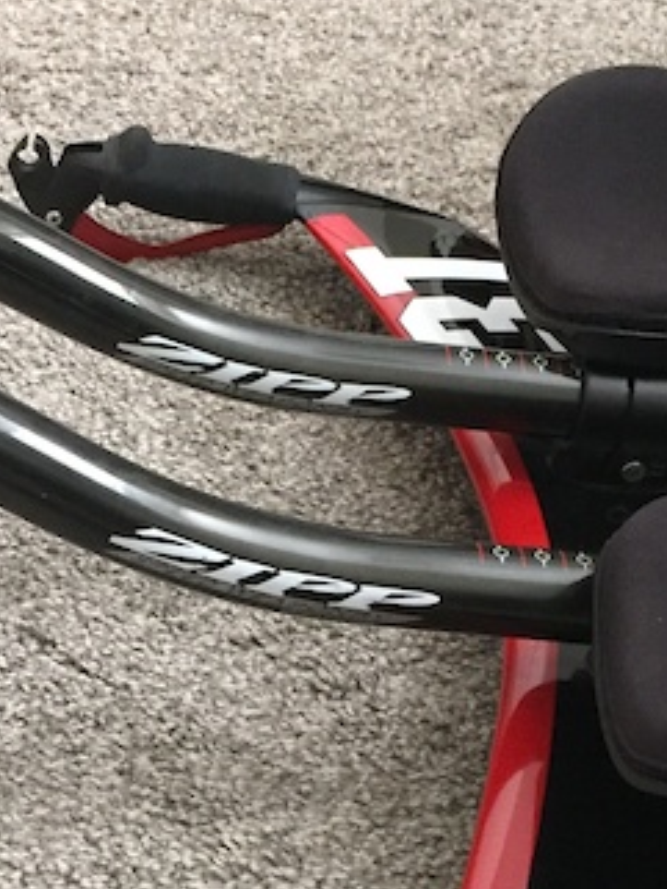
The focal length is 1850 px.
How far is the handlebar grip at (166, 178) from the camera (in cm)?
65.3
